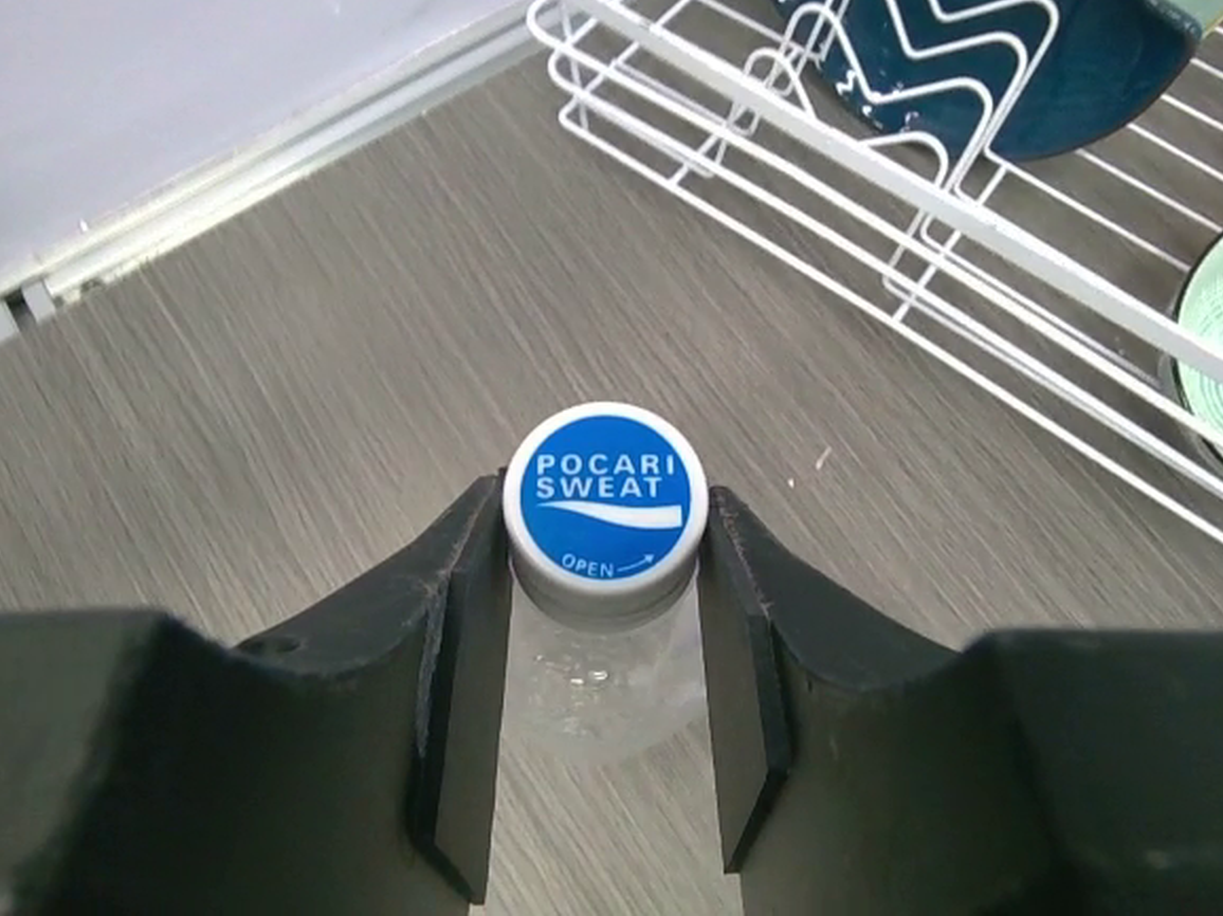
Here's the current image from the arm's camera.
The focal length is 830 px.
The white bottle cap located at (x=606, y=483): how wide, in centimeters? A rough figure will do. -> 3
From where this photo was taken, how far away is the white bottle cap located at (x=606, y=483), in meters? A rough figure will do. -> 0.12
